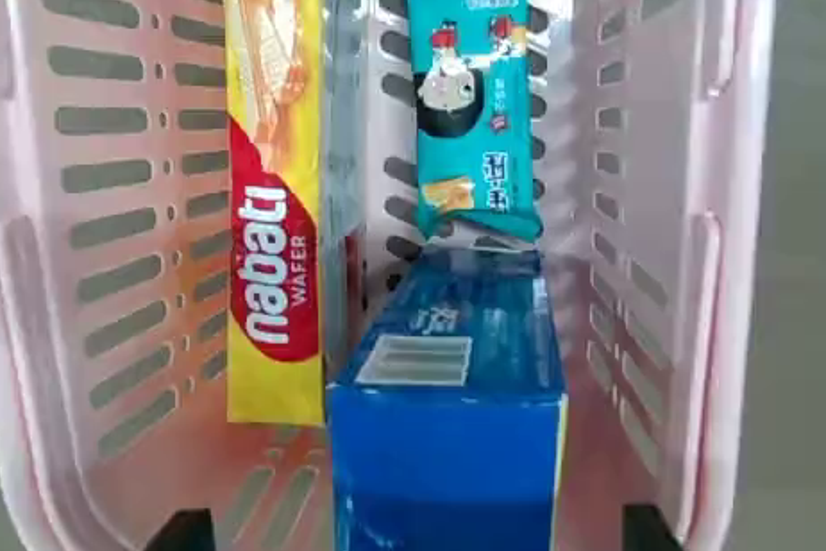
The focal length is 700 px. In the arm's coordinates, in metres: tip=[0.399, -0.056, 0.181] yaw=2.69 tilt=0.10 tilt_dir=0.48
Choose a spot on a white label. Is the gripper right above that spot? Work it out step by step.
White label: pixel (415, 360)
Spot straight below the gripper: (427, 504)
Error right in the image ≈ -0.005 m
Error up in the image ≈ 0.028 m
Image right, in the arm's axes = (cos(yaw), sin(yaw)) = (cos(2.69), sin(2.69)) = (-0.900, 0.436)
Image up, in the arm's axes = (-sin(yaw), cos(yaw)) = (-0.436, -0.900)
Move = error right × image right + error up × image up = -0.005 × (-0.900, 0.436) + 0.028 × (-0.436, -0.900) = (-0.008, -0.027) m
Target = tip + move = (0.399, -0.056) + (-0.008, -0.027) = (0.391, -0.083) m
Length of the move = √((-0.008)² + (-0.027)²) = 0.028 m
Lined up (within 0.02 m)? 0.028 ≥ 0.02, so no
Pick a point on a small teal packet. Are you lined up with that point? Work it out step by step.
Small teal packet: pixel (472, 84)
Spot straight below the gripper: (427, 504)
Error right in the image ≈ 0.004 m
Error up in the image ≈ 0.101 m
Image right, in the arm's axes = (cos(yaw), sin(yaw)) = (cos(2.69), sin(2.69)) = (-0.900, 0.436)
Image up, in the arm's axes = (-sin(yaw), cos(yaw)) = (-0.436, -0.900)
Move = error right × image right + error up × image up = 0.004 × (-0.900, 0.436) + 0.101 × (-0.436, -0.900) = (-0.048, -0.089) m
Target = tip + move = (0.399, -0.056) + (-0.048, -0.089) = (0.351, -0.145) m
Length of the move = √((-0.048)² + (-0.089)²) = 0.101 m
Lined up (within 0.02 m)? 0.101 ≥ 0.02, so no
